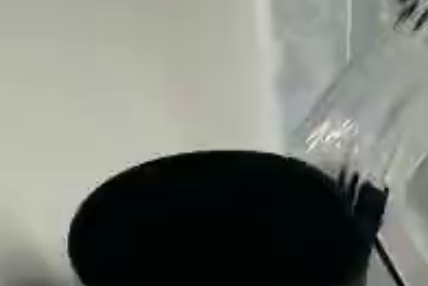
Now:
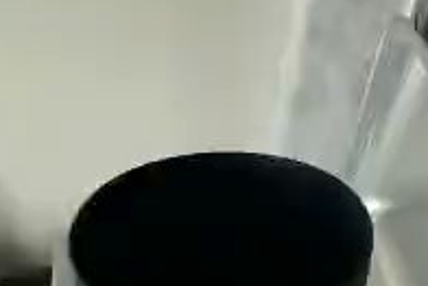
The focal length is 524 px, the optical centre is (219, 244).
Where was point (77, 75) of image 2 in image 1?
[65, 110]
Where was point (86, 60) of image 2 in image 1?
[69, 94]
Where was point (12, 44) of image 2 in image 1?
out of view
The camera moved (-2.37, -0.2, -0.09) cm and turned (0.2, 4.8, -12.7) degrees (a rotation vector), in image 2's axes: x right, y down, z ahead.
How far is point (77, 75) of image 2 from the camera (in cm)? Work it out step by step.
In image 1: (65, 110)
Lens distortion: small
Corrected for the turn = (65, 110) rotated by (-0.2, -4.8, 12.7) degrees = (51, 72)
Shift in x = 51 − 77 = -26 px
Pixels from centre = 51 − 219 = -168 px
Depth = (focal length × move right − pixels from centre × move ahead) ÷ shift = (524 × (-2.37) − (-168) × (-0.09)) ÷ (-26) = (-1241.88 − 15.12) ÷ (-26) = -1257 ÷ (-26) = 48.3 cm
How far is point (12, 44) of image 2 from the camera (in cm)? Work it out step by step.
In image 1: out of view, so can't triangulate
Estimated depth ≈ 45.8 cm
